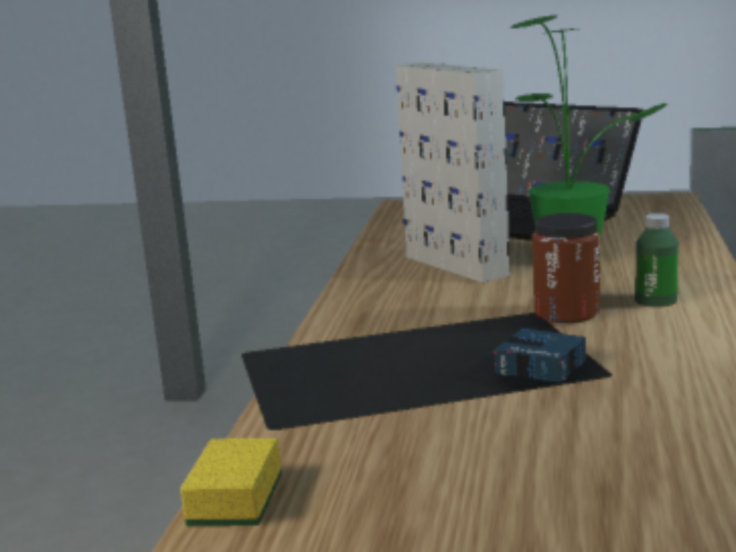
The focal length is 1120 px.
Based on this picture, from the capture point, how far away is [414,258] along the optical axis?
5.721ft

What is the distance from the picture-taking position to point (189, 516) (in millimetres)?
966

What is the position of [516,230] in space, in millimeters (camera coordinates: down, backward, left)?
(-76, -1839, -245)

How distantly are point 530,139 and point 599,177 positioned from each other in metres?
0.174

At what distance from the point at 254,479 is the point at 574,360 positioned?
44.3cm

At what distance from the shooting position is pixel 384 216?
2049 mm

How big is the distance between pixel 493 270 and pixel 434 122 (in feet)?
0.755

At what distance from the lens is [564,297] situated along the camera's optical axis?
1.391 meters

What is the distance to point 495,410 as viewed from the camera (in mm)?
1158

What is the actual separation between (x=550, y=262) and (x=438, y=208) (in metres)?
0.310

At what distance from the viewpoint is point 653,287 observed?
143.9cm

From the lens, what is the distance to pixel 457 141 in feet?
5.204

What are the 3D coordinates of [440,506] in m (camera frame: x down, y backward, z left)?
(0.201, -0.967, -0.063)

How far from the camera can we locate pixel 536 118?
82.27 inches

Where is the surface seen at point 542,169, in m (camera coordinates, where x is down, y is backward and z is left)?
(-0.197, -2.047, -0.321)

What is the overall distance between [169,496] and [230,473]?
1.882m

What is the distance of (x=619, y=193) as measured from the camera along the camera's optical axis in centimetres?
194.0
